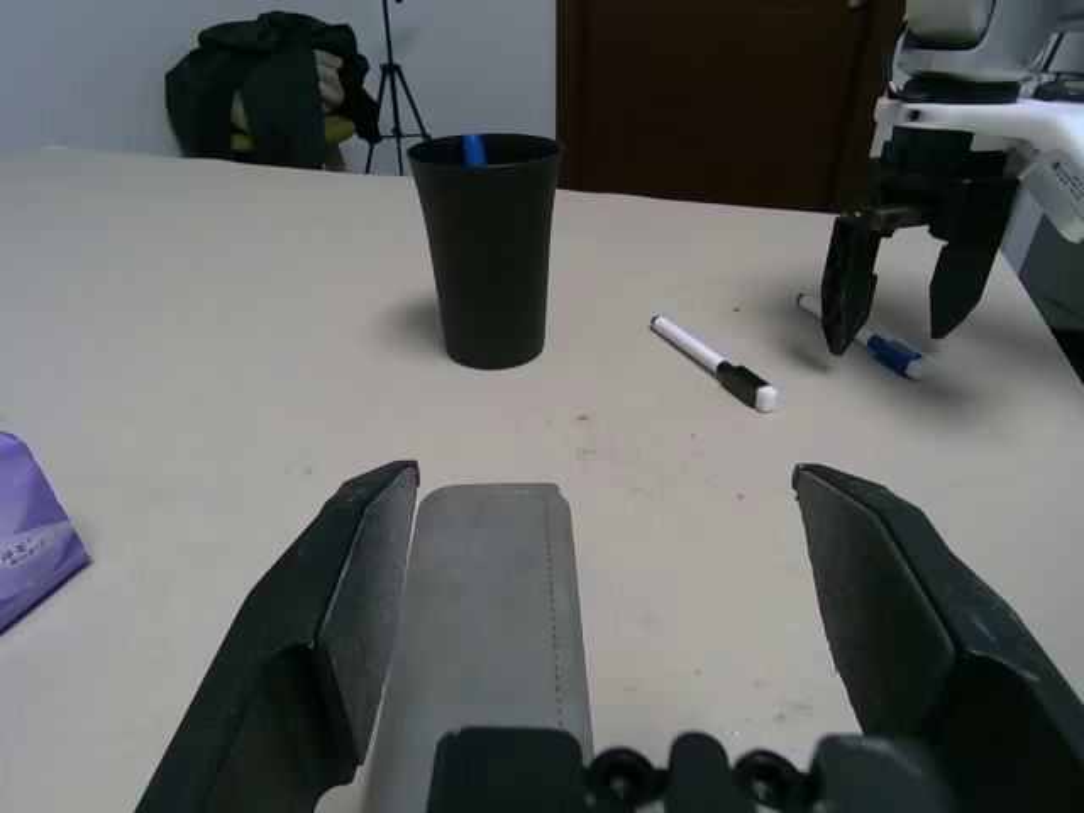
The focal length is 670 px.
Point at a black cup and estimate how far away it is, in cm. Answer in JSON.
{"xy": [490, 246], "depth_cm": 33.5}
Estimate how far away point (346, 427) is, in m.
0.334
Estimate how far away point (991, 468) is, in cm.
29.7
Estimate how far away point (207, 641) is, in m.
0.225
